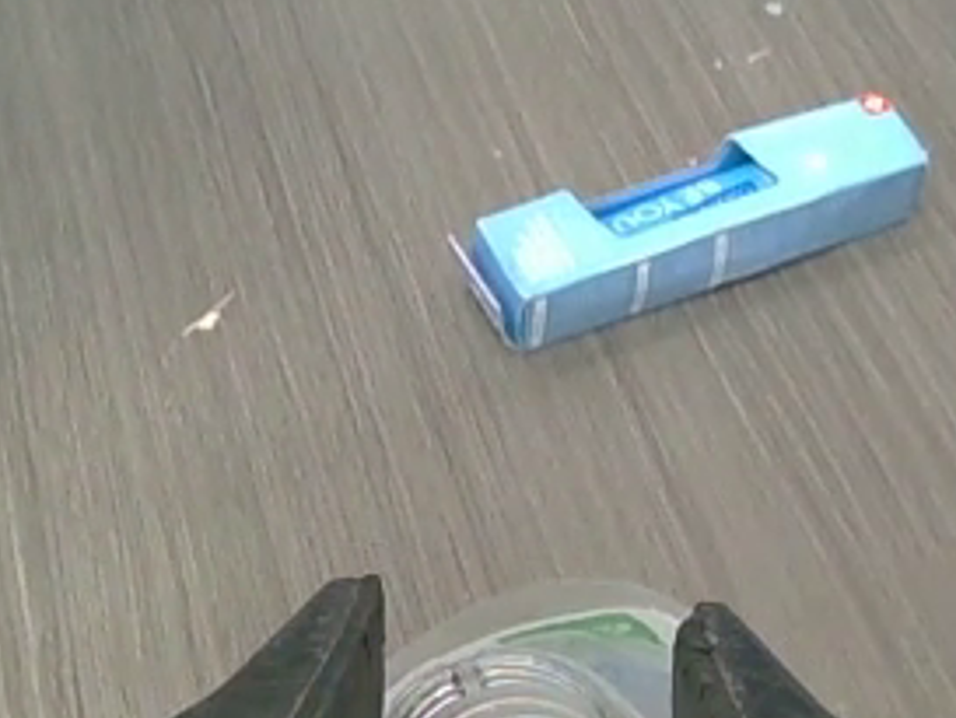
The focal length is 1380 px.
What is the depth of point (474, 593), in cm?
41.4
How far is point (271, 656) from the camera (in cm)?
12.0
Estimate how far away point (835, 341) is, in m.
0.47
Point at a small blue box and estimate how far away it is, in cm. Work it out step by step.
Position in the image: (800, 183)
Endpoints: (478, 293), (923, 144)
Size in the image = √((923 − 478)² + (293 − 144)²) = 469 px
Actual size ≈ 16.6 cm
Depth = focal length × actual size / size in the image = 1380 × 16.6 / 469 = 48.8 cm
